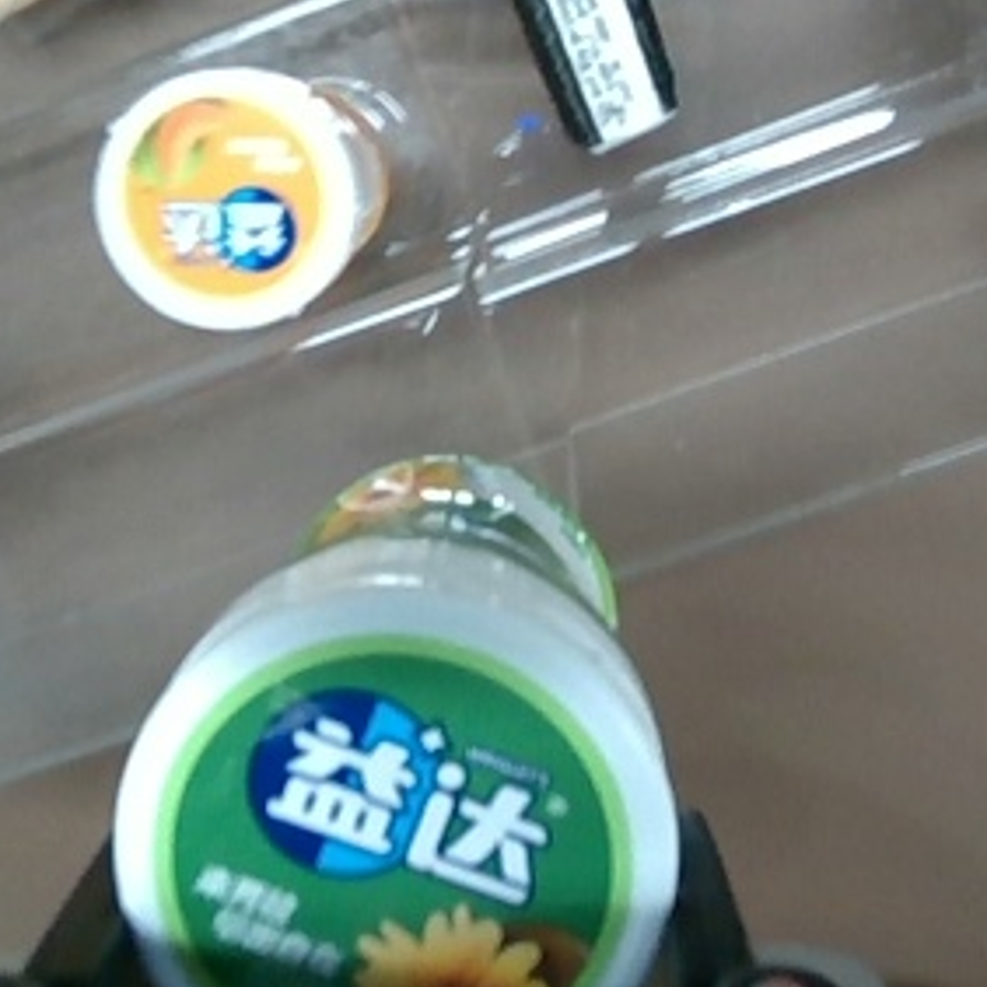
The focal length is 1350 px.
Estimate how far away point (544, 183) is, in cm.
44.6
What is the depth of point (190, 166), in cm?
28.4
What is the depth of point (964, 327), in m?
0.453
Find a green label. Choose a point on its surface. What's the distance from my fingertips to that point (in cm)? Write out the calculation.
Where the fingertips would meet: pixel (424, 864), depth ≈ 15.5 cm
Green label: pixel (400, 831), depth ≈ 12.6 cm
Forward = object depth − fingertip depth = 12.6 − 15.5 = -2.9 cm
Right of the fingertips ≈ 0.0 cm
Down from the fingertips ≈ -1.3 cm
Distance = √(forward² + right² + down²) = √((-2.9)² + 0.0² + (-1.3)²) = 3.2 cm
